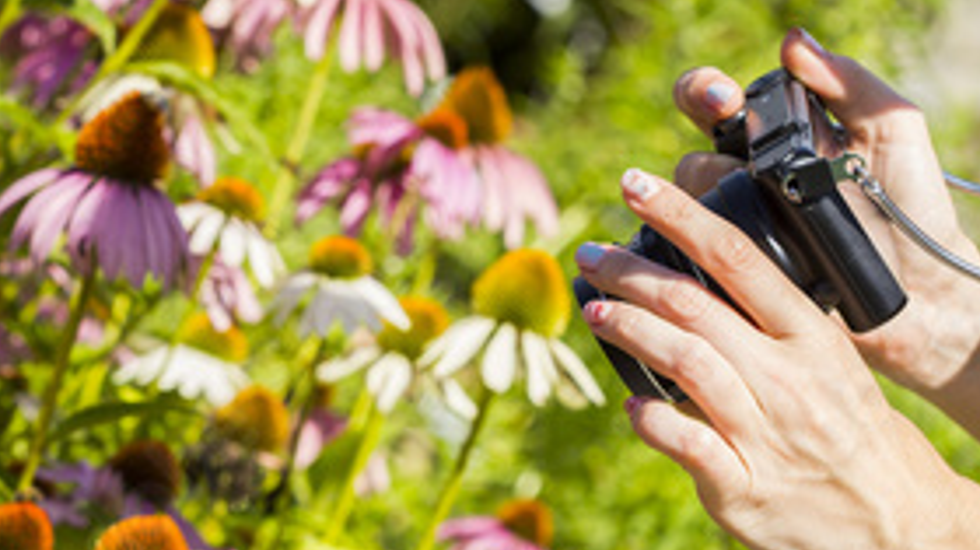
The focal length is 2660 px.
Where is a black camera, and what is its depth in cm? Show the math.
Location: (778, 218)
Edges: (677, 397), (831, 120)
Span in pixels = √((831 − 677)² + (397 − 120)²) = 317 px
True span ≈ 9.6 cm
Distance = focal length × true span / span in pixels = 2660 × 9.6 / 317 = 80.6 cm
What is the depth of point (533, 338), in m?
1.067
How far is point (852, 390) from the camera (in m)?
0.792
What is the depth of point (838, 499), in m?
0.797
